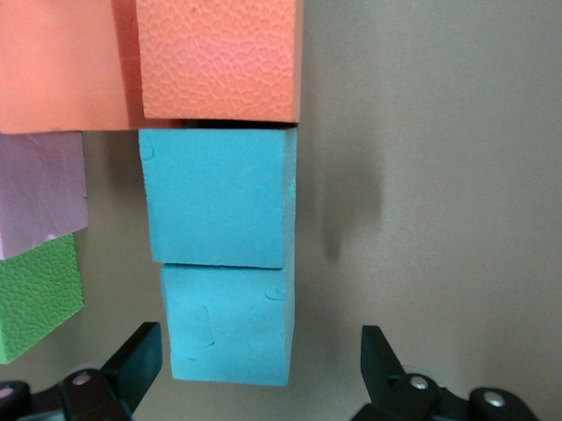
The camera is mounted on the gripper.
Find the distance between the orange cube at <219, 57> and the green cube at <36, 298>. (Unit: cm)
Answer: I'd say 17.3 centimetres.
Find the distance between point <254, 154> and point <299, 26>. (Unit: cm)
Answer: I'd say 5.7 centimetres.
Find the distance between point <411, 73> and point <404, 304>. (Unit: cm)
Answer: I'd say 13.4 centimetres.
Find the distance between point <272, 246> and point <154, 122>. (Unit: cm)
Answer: I'd say 7.3 centimetres.
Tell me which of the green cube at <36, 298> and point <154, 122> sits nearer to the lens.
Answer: Point <154, 122> is nearer the lens.
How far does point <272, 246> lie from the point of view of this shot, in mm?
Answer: 145 millimetres.
